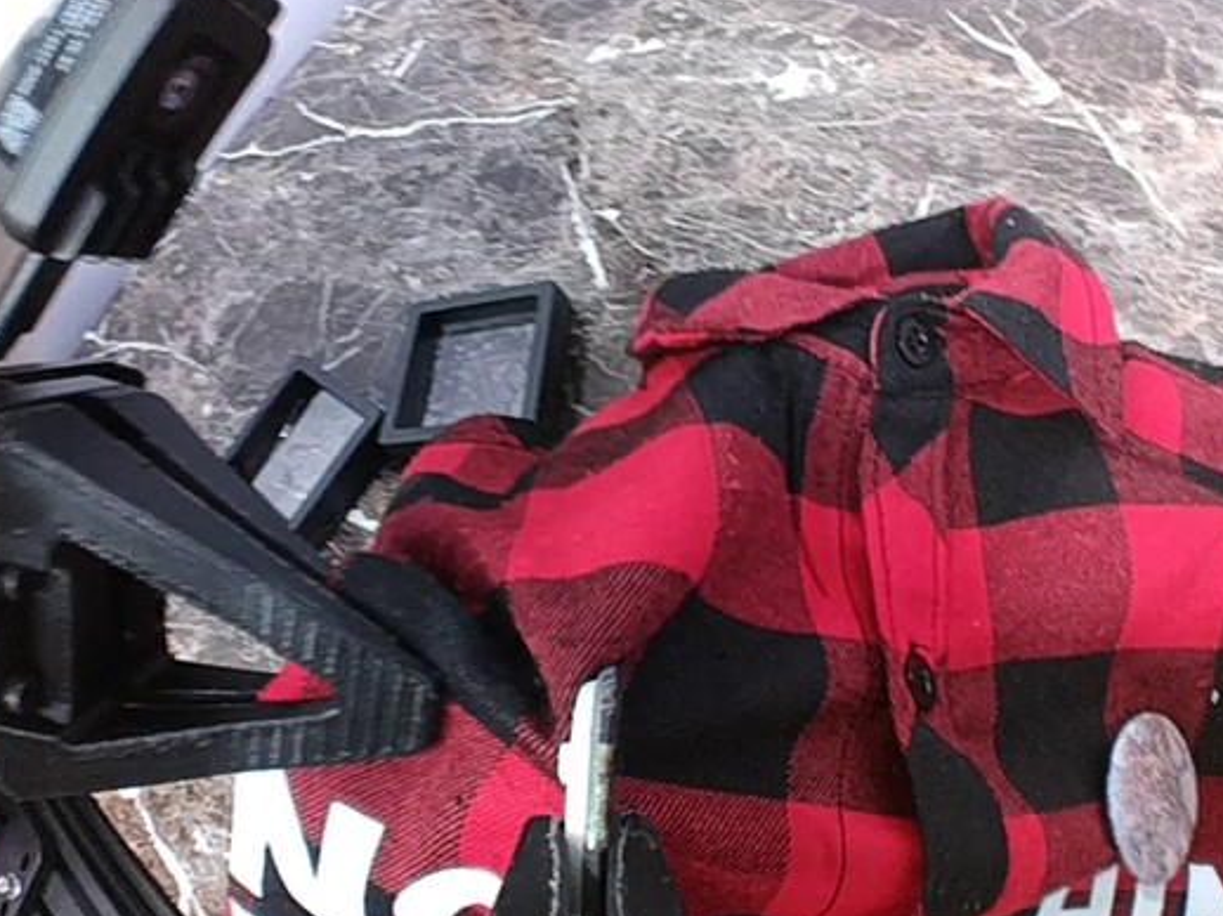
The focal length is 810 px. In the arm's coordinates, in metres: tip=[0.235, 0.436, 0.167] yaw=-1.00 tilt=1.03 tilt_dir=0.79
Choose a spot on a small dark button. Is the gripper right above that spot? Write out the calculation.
Small dark button: at (921, 683)
Where the gripper would land: (590, 848)
Offset right in the picture ~ 0.048 m
Offset up in the picture ~ 0.032 m
Picture right, in the arm's axes = (cos(yaw), sin(yaw)) = (cos(-1.00), sin(-1.00)) = (0.540, -0.841)
Picture up, in the arm's axes = (-sin(yaw), cos(yaw)) = (0.841, 0.540)
Move = offset right * picture right + offset up * picture up = 0.048 * (0.540, -0.841) + 0.032 * (0.841, 0.540) = (0.053, -0.023) m
Goal = tip + move = (0.235, 0.436) + (0.053, -0.023) = (0.288, 0.413) m
Length of the move = sqrt(0.053**2 + (-0.023)**2) = 0.058 m
Lined up (within 0.02 m)? 0.058 >= 0.02, so no
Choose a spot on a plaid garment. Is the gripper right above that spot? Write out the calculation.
Plaid garment: at (905, 530)
Where the gripper would land: (590, 848)
Offset right in the picture ~ 0.050 m
Offset up in the picture ~ 0.067 m
Picture right, in the arm's axes = (cos(yaw), sin(yaw)) = (cos(-1.00), sin(-1.00)) = (0.540, -0.841)
Picture up, in the arm's axes = (-sin(yaw), cos(yaw)) = (0.841, 0.540)
Move = offset right * picture right + offset up * picture up = 0.050 * (0.540, -0.841) + 0.067 * (0.841, 0.540) = (0.083, -0.006) m
Goal = tip + move = (0.235, 0.436) + (0.083, -0.006) = (0.318, 0.430) m
Length of the move = sqrt(0.083**2 + (-0.006)**2) = 0.083 m
Lined up (within 0.02 m)? 0.083 >= 0.02, so no
